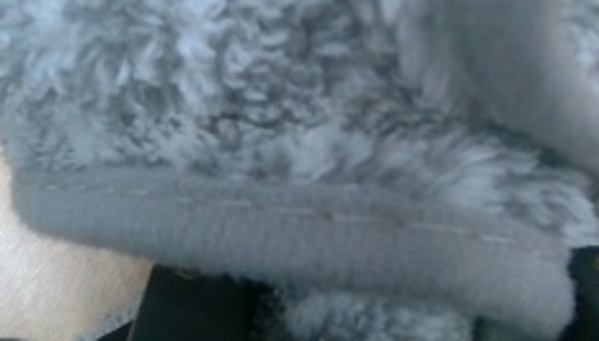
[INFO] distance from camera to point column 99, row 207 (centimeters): 7
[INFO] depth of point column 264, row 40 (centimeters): 6
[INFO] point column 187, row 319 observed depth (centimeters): 6
